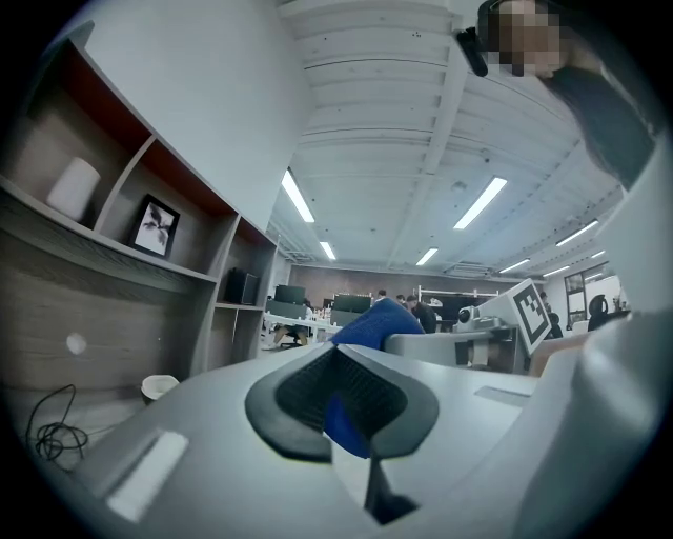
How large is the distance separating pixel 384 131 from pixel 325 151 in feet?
2.588

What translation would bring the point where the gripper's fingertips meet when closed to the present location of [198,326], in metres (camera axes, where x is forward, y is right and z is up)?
(0.236, -0.390, -0.111)

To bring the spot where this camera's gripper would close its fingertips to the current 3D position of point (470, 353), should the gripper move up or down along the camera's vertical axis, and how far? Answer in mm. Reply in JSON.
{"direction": "down", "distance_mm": 21}

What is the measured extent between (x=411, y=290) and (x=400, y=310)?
5.376 m

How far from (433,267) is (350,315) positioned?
157.43 inches

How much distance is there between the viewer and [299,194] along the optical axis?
2.060 meters

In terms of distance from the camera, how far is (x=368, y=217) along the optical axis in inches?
122.52

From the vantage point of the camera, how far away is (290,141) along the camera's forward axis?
0.937m

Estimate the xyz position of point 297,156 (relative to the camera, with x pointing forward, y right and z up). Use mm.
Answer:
(1929, -533, 1571)

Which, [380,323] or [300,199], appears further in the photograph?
[300,199]

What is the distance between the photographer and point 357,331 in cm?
15.0

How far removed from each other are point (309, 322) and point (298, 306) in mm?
380

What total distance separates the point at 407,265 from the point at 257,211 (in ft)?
16.987

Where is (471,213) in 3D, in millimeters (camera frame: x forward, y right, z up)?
(1820, 1989, 799)

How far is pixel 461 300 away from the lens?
14.717 ft

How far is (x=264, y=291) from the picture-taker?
0.623 m

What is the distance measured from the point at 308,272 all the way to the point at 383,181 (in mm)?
3908

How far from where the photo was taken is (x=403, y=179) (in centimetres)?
206.7

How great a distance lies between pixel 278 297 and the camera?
2.937 metres

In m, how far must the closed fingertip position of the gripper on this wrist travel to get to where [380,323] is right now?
0.060

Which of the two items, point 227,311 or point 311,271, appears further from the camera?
point 311,271

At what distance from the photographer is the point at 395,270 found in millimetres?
5054

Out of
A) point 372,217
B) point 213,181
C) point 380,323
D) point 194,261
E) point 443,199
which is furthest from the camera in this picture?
point 372,217

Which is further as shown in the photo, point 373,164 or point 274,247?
point 373,164

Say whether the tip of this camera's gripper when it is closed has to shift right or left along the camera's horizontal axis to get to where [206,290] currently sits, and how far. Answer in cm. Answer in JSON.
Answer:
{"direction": "left", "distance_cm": 36.9}

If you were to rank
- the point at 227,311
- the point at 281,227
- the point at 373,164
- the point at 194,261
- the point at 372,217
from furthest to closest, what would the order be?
the point at 281,227, the point at 372,217, the point at 373,164, the point at 227,311, the point at 194,261

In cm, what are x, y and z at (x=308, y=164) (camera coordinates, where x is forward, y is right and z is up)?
(207.1, -38.6, 151.5)
